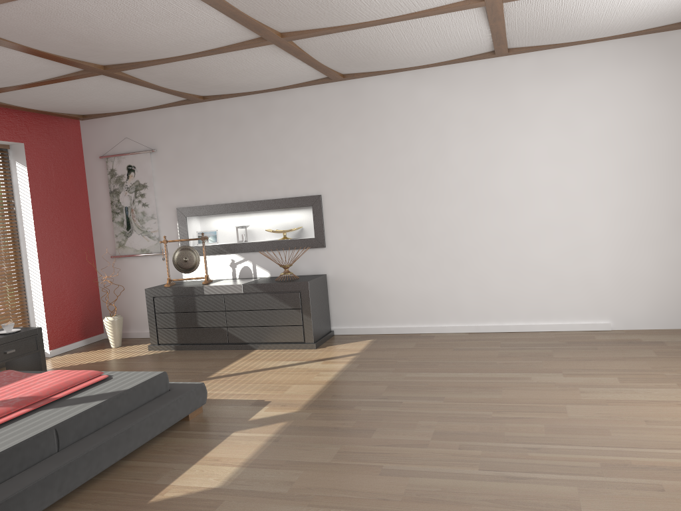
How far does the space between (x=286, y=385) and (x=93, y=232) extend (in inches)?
138

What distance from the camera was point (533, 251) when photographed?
516cm

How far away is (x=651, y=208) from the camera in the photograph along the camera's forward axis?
4.85 metres

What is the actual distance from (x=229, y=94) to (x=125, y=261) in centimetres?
222

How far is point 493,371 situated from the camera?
13.5ft

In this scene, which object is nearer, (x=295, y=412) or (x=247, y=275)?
(x=295, y=412)

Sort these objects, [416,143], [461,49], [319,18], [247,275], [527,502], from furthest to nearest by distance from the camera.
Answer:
[247,275] → [416,143] → [461,49] → [319,18] → [527,502]

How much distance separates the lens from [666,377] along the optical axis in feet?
12.1

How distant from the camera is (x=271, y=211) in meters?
6.13

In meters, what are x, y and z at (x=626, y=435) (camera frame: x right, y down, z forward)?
(1.40, 0.88, 2.88)

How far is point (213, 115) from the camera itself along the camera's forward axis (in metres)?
5.94

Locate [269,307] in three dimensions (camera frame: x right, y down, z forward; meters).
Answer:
(-0.65, 0.47, 5.35)

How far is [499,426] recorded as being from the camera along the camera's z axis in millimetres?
3127

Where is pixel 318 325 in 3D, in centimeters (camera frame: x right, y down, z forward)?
(-20, 64, 540)

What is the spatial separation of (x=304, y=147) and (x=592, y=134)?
2568mm

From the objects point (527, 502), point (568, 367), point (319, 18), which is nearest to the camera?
point (527, 502)

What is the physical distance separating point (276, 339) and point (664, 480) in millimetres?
3503

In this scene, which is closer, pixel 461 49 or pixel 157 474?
pixel 157 474

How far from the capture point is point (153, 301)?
5720 millimetres

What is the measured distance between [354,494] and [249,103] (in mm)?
4253

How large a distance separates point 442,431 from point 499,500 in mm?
767

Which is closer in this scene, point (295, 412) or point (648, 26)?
point (295, 412)

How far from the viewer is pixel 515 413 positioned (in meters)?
3.29
